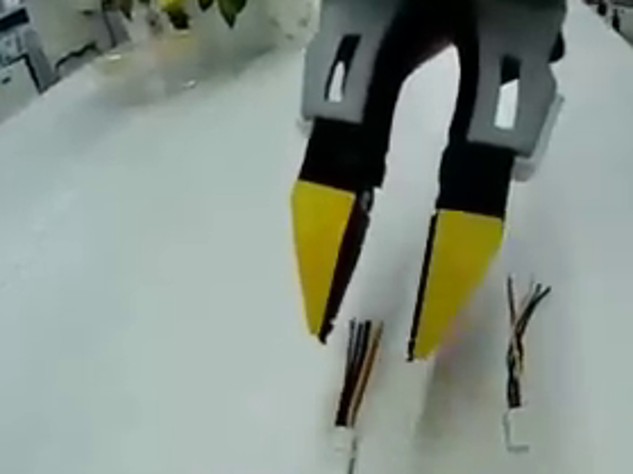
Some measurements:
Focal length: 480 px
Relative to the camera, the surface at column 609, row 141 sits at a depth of 31.6 cm.
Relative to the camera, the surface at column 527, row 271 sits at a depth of 23.2 cm.
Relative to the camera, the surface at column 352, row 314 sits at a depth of 23.6 cm.
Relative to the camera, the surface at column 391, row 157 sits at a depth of 35.1 cm.
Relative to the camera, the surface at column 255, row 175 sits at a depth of 37.2 cm.
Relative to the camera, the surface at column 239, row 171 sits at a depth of 38.6 cm.
